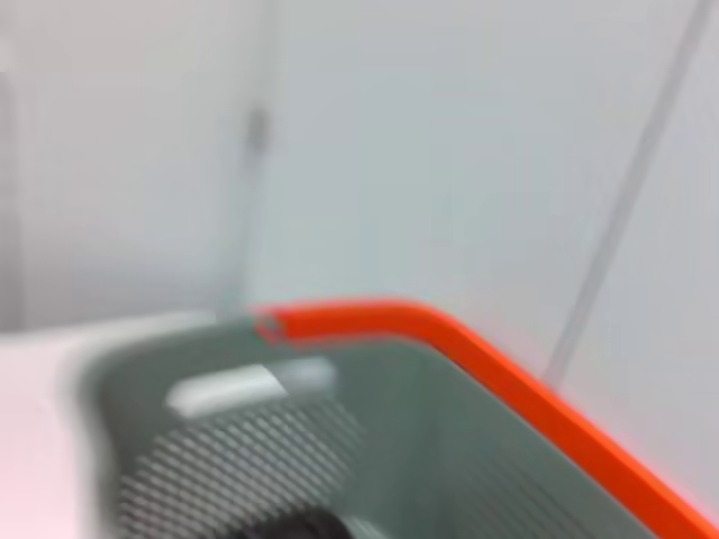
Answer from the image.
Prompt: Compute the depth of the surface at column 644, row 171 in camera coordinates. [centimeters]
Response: 34.9 centimeters

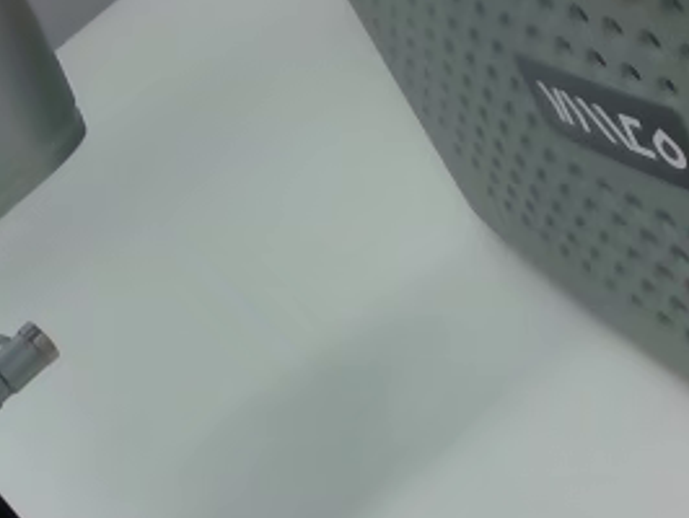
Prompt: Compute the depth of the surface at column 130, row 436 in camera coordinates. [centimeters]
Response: 49.1 centimeters

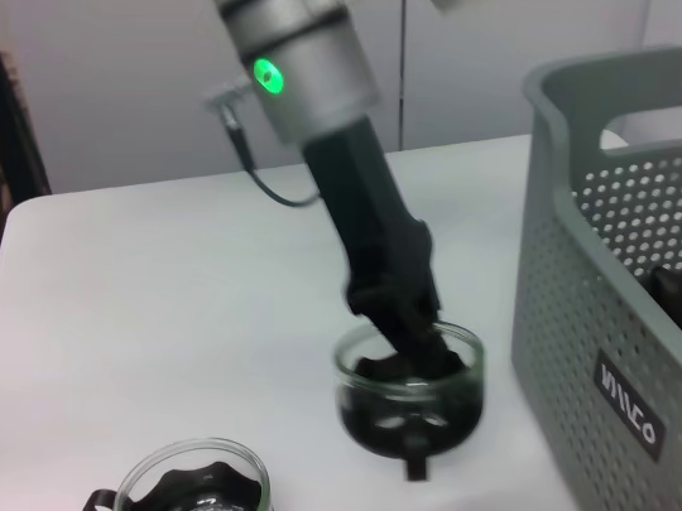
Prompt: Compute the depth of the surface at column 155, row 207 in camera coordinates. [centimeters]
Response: 68.7 centimeters

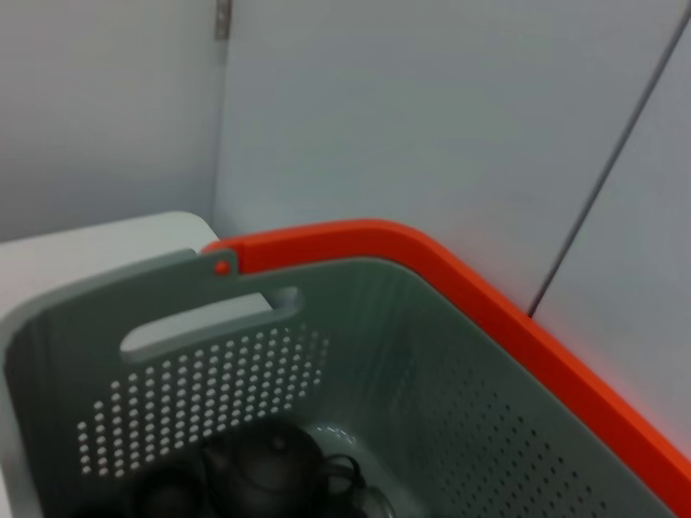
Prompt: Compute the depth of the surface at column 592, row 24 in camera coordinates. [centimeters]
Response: 30.0 centimeters

